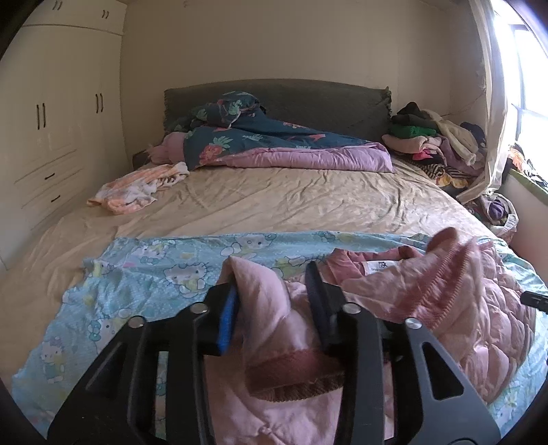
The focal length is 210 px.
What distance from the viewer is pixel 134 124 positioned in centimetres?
186.3

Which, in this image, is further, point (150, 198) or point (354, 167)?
point (354, 167)

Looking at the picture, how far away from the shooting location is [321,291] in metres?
0.089

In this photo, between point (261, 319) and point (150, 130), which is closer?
point (261, 319)

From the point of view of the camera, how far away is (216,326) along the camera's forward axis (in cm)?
7.0

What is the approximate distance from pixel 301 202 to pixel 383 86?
1893 millimetres

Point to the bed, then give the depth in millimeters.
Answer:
(291, 199), 738 millimeters

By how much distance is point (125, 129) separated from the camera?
1885mm

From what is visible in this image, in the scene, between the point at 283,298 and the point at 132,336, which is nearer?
the point at 132,336

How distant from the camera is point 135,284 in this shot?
0.345 meters

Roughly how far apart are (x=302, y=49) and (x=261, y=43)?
1.320ft

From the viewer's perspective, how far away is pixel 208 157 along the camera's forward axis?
3.505ft

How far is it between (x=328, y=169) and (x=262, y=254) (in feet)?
2.571

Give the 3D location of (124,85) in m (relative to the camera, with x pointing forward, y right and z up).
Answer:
(1.617, -1.732, 1.548)

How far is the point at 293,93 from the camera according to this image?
62.80 inches

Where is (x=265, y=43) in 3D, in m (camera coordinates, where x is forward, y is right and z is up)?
(1.522, -0.073, 1.687)

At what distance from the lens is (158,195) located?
0.799 m

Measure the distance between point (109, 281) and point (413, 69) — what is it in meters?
2.842
